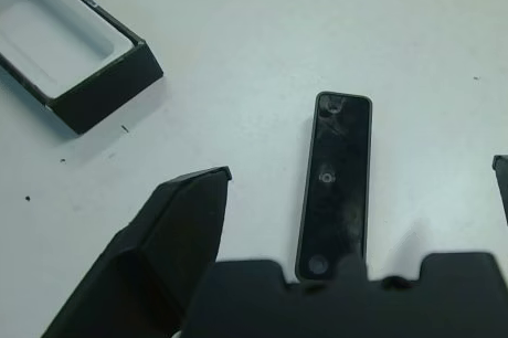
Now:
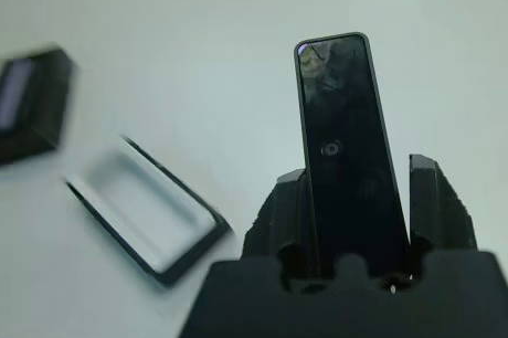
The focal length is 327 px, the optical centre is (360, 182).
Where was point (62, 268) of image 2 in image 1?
out of view
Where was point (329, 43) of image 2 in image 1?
moved
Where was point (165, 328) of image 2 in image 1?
[69, 177]
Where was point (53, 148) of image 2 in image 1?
out of view
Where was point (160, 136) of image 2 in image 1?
out of view
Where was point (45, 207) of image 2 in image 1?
out of view
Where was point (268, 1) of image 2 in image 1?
out of view
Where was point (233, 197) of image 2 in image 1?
[161, 33]
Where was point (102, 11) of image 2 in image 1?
out of view
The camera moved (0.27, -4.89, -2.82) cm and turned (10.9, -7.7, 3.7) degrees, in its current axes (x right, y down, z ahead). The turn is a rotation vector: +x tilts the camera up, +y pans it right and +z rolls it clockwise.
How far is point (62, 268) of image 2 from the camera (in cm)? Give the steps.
In image 1: out of view, so can't triangulate
Depth ≈ 20.4 cm
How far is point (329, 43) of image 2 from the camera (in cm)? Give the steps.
In image 1: it moved, so can't triangulate
Depth ≈ 11.7 cm
